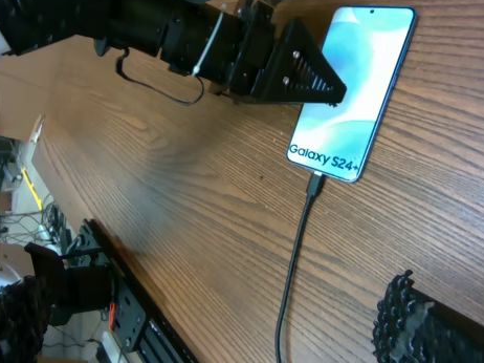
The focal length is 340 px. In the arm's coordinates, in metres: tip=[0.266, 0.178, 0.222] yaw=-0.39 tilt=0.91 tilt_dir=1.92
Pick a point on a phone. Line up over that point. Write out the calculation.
Phone: at (367, 39)
Spot straight below the gripper: (413, 261)
Offset right in the picture ≈ -0.018 m
Offset up in the picture ≈ 0.198 m
Picture right, in the arm's axes = (cos(yaw), sin(yaw)) = (cos(-0.39), sin(-0.39)) = (0.925, -0.380)
Picture up, in the arm's axes = (-sin(yaw), cos(yaw)) = (0.380, 0.925)
Move = offset right * picture right + offset up * picture up = -0.018 * (0.925, -0.380) + 0.198 * (0.380, 0.925) = (0.059, 0.190) m
New position = tip + move = (0.266, 0.178) + (0.059, 0.190) = (0.325, 0.368) m
Length of the move = sqrt(0.059^2 + 0.190^2) = 0.199 m
Already lined up (within 0.02 m)? 0.199 >= 0.02, so no
